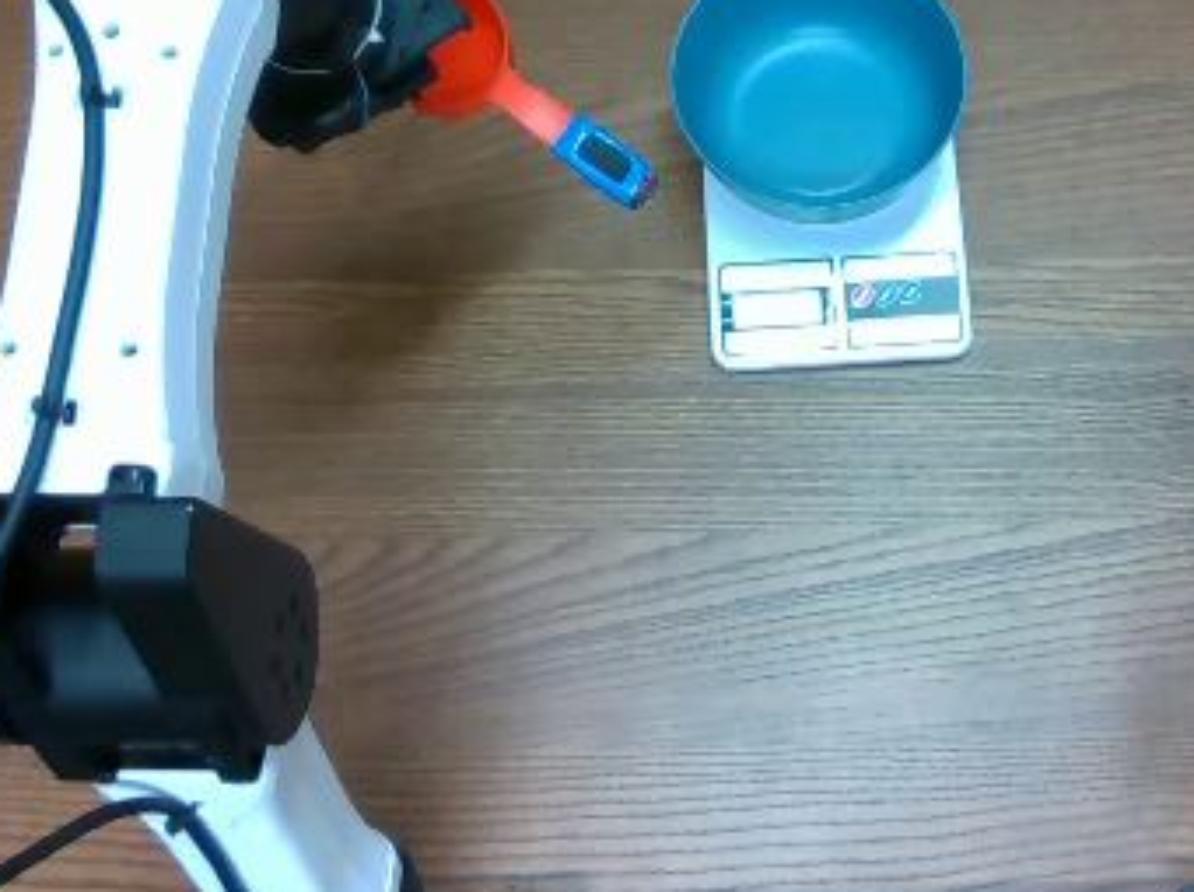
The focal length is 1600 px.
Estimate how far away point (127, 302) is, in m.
0.454
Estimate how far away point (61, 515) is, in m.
0.455
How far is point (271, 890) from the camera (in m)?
0.594
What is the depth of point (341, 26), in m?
0.630
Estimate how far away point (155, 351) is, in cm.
45.3
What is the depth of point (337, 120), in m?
0.684
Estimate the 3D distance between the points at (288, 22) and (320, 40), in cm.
3.0
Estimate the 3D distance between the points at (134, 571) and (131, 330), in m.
0.070
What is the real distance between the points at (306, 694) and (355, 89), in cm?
26.6
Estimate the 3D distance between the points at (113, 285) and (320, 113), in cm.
23.2
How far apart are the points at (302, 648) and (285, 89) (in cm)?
26.2
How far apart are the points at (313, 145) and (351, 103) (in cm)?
2.8
